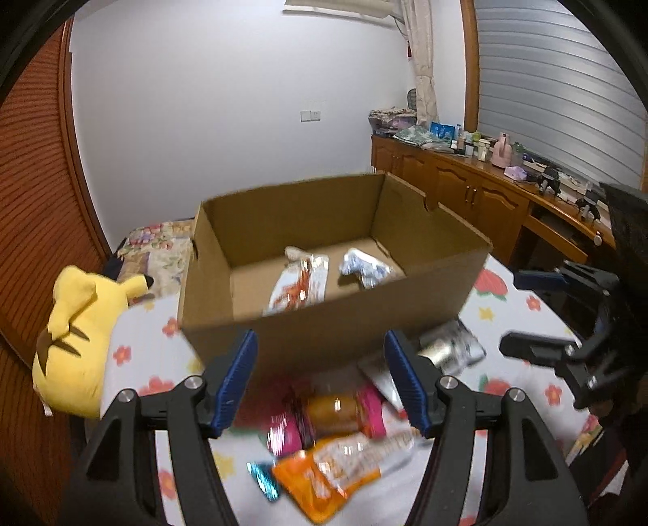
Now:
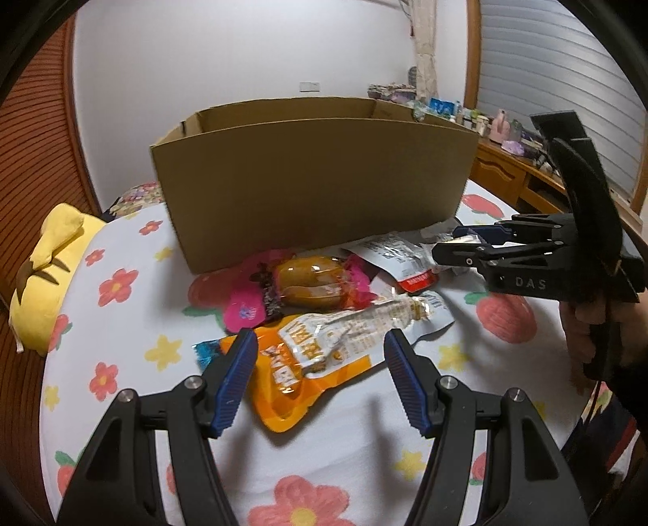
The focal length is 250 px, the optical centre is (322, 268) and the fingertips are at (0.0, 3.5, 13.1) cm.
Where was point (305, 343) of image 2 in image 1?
[334, 468]
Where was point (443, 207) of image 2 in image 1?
[451, 312]
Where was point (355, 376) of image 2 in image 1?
[370, 481]
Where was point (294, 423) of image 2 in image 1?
[328, 515]
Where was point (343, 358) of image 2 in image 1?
[361, 473]
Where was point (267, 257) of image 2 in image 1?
[293, 383]
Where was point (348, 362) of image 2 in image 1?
[365, 475]
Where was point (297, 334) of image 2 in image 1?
[328, 462]
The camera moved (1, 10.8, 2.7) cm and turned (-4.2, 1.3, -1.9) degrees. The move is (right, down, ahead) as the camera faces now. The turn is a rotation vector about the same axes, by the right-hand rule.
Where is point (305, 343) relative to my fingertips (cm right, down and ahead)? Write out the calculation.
Match in image 1: (334, 468)
Lens distortion: too large to triangulate
Depth by eye ~ 13.6 cm
Right of the camera = (x - centre x) * depth / focal length = (305 - 322) * 13.6 / 250 = -0.9 cm
Down from the camera = (y - centre y) * depth / focal length = (343 - 268) * 13.6 / 250 = 4.1 cm
Offset = (right, down, depth) - fingertips = (-0.9, 4.1, 13.6) - (0.0, 3.5, 13.1) = (-0.9, 0.6, 0.5) cm
Is that point where the fingertips would close? yes
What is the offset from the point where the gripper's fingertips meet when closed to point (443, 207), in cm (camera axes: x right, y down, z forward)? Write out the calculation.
Match in image 1: (451, 312)
Lens distortion: too large to triangulate
Depth by eye ~ 25.5 cm
Right of the camera ~ 13.9 cm
Down from the camera ~ -7.0 cm
Offset = (right, down, depth) - fingertips = (13.9, -7.0, 25.5) - (0.0, 3.5, 13.1) = (13.9, -10.5, 12.4) cm
Is that point where the fingertips would close? no
